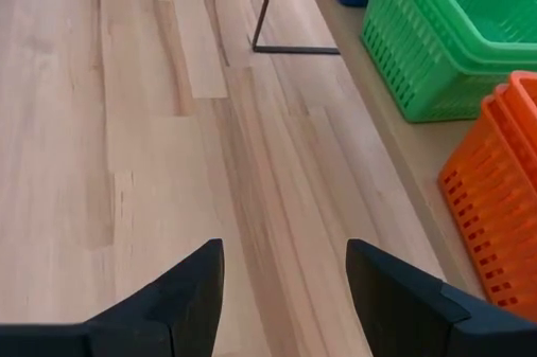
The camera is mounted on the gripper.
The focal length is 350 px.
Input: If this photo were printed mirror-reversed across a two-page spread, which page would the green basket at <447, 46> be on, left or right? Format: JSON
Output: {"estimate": "left"}
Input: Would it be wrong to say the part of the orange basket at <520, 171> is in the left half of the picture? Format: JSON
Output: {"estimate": "yes"}
